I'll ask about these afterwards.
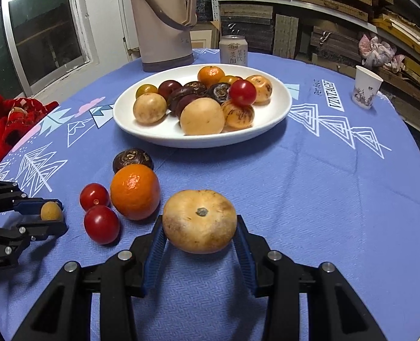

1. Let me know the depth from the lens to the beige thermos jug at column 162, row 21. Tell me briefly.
Roughly 0.330 m from the viewpoint.
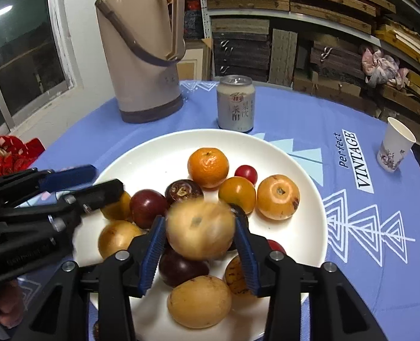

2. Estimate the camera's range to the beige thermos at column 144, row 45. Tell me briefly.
It's about 0.265 m away.
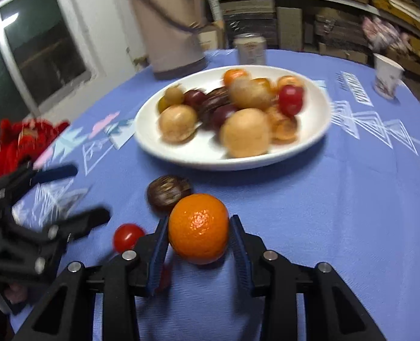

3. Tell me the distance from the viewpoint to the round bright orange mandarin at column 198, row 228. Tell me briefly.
Depth: 0.098 m.
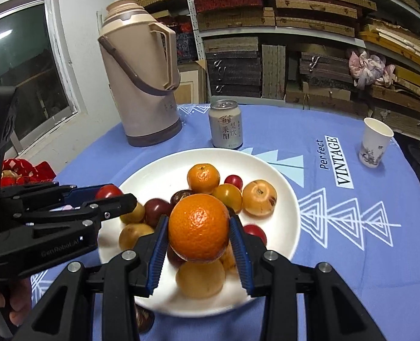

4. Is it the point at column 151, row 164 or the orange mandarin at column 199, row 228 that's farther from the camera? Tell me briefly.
Farther: the point at column 151, row 164
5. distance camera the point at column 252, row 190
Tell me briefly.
It's 0.220 m away.
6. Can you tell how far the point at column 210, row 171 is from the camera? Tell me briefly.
It's 0.253 m away.
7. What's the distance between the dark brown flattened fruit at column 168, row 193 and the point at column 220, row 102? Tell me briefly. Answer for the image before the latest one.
Just about 0.115 m.
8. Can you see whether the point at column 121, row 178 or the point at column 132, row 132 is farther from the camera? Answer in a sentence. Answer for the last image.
The point at column 132, row 132 is the more distant one.
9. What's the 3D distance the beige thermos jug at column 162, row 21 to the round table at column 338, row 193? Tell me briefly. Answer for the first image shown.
Around 0.485 m.
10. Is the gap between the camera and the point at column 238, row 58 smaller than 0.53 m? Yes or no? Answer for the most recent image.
No.
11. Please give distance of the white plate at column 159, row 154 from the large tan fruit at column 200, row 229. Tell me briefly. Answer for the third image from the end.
I'd say 0.173 m.
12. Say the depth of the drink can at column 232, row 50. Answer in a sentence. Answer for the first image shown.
The drink can at column 232, row 50 sits about 0.340 m away.
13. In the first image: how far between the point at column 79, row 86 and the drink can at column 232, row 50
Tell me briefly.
My estimate is 1.257 m.
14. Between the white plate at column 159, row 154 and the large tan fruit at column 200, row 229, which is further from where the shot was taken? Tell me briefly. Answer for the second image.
That's the white plate.
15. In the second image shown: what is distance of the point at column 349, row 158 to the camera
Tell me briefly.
Close to 0.256 m.
